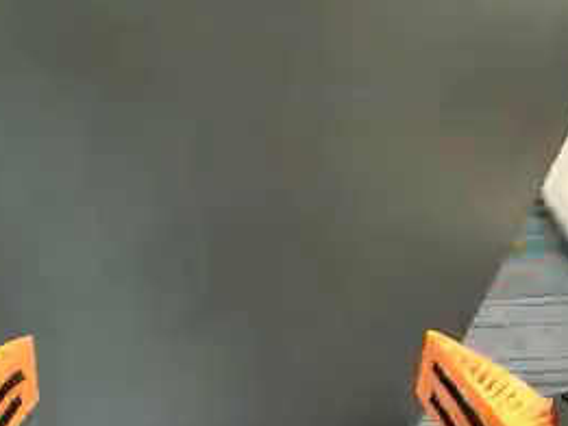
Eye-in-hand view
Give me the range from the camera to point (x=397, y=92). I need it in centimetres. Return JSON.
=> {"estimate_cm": 32.1}
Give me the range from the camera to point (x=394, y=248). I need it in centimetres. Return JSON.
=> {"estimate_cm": 45.7}
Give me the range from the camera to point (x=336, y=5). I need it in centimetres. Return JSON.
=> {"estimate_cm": 24.4}
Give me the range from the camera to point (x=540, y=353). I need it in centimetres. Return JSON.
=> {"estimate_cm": 122.5}
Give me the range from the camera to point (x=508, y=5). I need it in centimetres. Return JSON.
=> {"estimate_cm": 35.1}
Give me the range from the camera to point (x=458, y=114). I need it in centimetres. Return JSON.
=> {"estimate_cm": 39.0}
